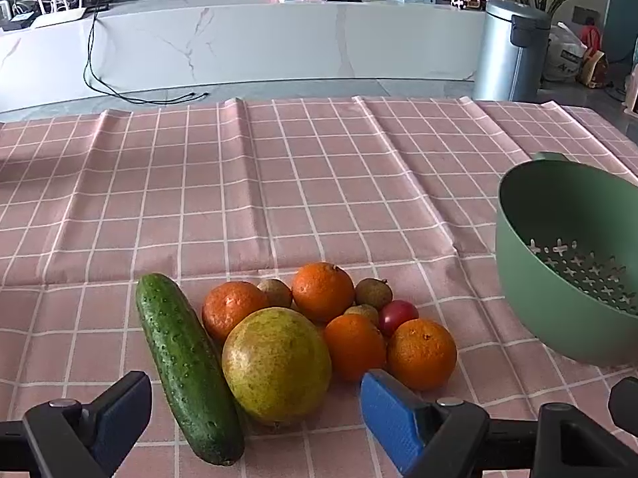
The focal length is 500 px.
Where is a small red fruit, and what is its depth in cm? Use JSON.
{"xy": [395, 314], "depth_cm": 33.1}
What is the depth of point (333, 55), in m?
1.73
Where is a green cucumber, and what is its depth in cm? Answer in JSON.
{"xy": [180, 347], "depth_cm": 29.6}
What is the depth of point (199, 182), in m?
0.50
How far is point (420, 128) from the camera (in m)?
0.59
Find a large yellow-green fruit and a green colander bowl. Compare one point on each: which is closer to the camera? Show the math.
Large yellow-green fruit: at (277, 362), depth ≈ 26.0 cm
Green colander bowl: at (603, 271), depth ≈ 38.2 cm
Depths: 26.0 < 38.2
Closer: large yellow-green fruit
